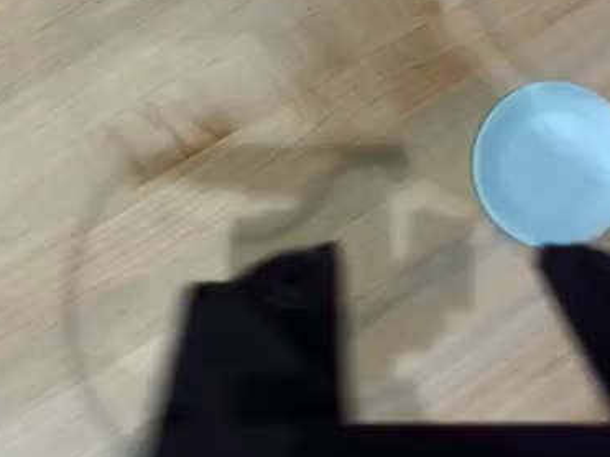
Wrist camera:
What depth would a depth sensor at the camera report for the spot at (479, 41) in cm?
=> 40.9cm
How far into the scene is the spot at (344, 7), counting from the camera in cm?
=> 40.1cm
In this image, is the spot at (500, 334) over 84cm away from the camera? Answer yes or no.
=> no
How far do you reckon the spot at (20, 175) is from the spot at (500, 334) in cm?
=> 33.9cm
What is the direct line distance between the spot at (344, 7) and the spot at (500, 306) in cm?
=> 23.1cm
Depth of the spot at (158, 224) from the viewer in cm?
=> 39.5cm
